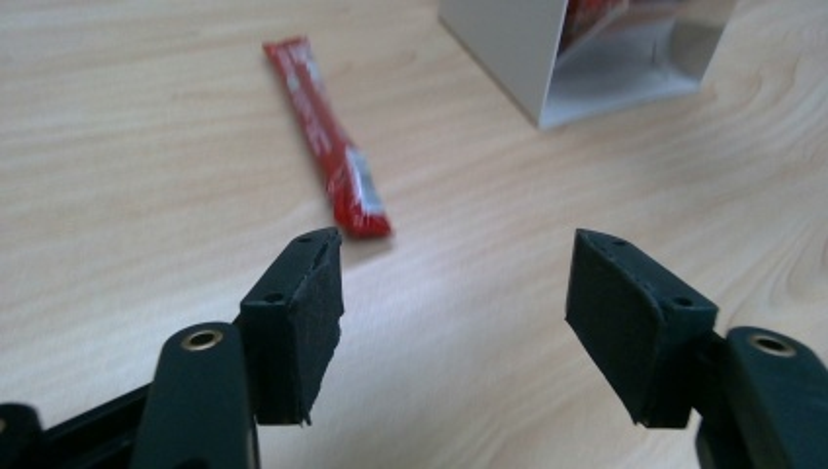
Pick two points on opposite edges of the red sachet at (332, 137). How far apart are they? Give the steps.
True size ~ 1.8 cm
Endpoints: (309, 147), (345, 132)
Size in the image = sqrt((345 - 309)**2 + (147 - 132)**2) = 39 px
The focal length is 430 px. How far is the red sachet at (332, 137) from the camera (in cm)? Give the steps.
Depth = focal length * true size / size in the image = 430 * 1.8 / 39 = 19.8 cm
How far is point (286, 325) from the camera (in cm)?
7.0
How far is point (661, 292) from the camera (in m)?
0.072
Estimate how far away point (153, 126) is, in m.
0.204
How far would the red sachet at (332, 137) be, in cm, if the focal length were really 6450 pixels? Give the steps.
Depth = focal length * true size / size in the image = 6450 * 1.8 / 39 = 297.7 cm
